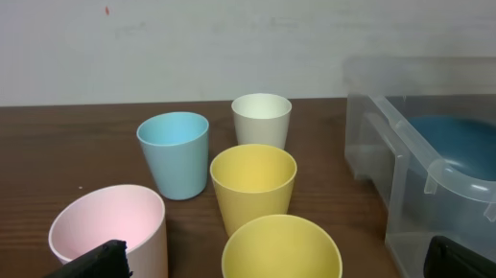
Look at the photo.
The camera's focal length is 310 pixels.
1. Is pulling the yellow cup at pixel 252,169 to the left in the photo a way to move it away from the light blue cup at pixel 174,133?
No.
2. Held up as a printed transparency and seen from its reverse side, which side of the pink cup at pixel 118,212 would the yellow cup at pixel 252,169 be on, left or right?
Left.
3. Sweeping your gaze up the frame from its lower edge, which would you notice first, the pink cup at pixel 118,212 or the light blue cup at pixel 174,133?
The pink cup.
